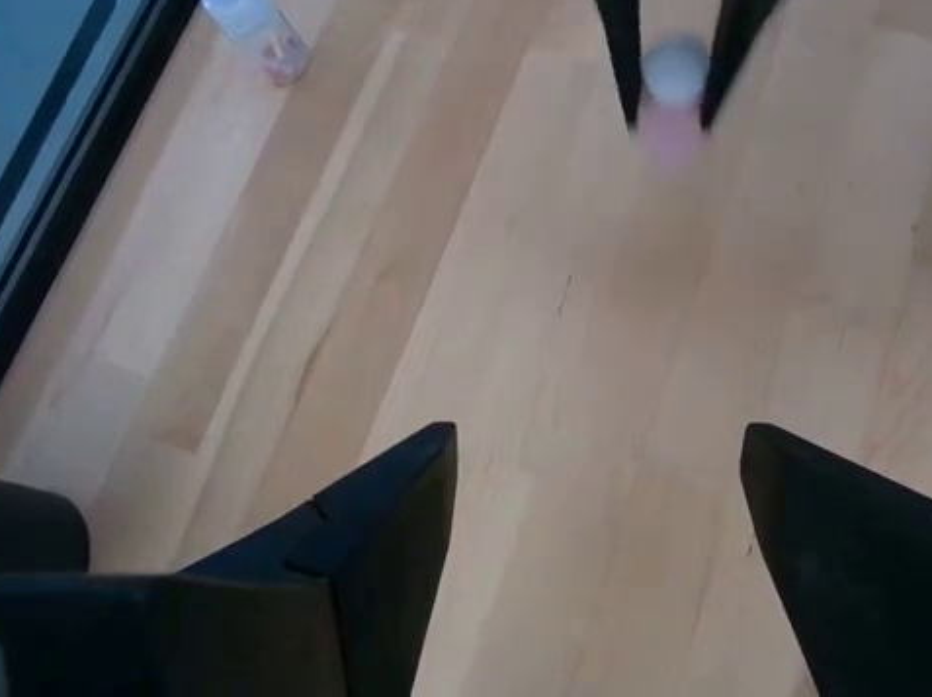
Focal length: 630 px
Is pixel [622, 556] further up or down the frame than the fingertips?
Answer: Down.
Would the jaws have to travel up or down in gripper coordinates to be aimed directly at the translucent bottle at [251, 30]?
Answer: Up.
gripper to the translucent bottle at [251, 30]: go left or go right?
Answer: Left.
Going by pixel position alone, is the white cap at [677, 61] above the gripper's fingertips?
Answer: Yes.
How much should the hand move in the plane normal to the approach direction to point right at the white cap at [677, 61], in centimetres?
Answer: Right: 4.0 cm, up: 7.7 cm.
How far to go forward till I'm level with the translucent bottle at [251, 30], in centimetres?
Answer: 31.3 cm.
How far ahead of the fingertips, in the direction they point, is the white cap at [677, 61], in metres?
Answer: 0.160 m.
